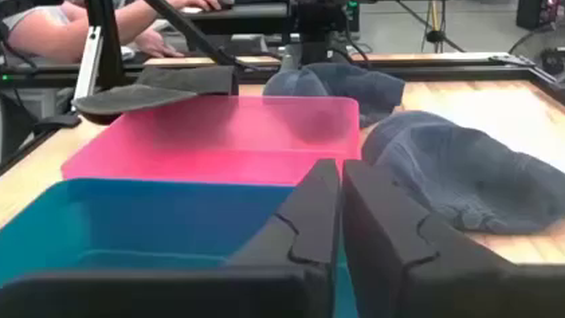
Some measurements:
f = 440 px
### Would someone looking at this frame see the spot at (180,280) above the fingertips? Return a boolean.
false

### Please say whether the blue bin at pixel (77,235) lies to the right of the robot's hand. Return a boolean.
false

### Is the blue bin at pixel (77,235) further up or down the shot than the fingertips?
down

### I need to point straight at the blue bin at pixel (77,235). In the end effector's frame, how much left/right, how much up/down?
left: 19.0 cm / down: 16.3 cm

